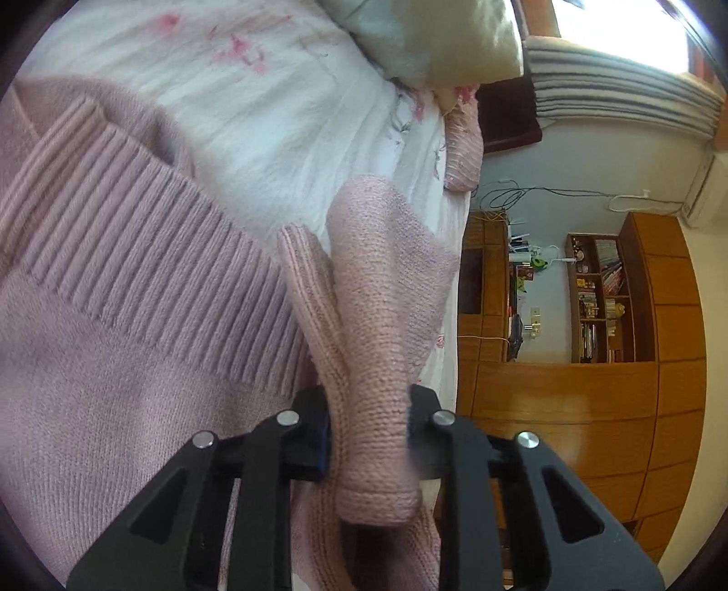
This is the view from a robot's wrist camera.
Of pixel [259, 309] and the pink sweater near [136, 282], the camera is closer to the pink sweater near [136, 282].
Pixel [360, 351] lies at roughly ninety-three millimetres from the camera.
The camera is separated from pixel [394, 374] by eighty-nine millimetres.
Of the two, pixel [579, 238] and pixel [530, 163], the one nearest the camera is pixel [530, 163].
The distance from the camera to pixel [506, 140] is one thousand two hundred eighty-four millimetres.
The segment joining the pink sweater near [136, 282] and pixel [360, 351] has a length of one hundred eleven millimetres.
